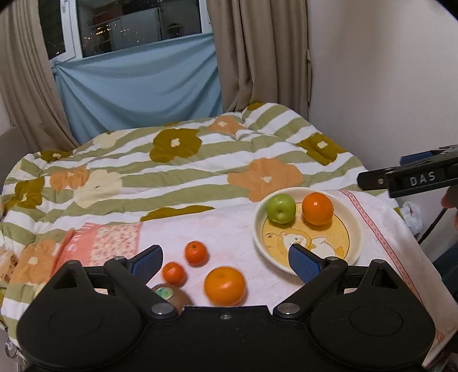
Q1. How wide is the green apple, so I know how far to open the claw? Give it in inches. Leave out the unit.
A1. 2.1

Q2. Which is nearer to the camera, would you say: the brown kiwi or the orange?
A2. brown kiwi

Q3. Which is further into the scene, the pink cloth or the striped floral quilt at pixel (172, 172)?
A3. striped floral quilt

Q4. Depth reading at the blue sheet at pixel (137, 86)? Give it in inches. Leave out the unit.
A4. 48.5

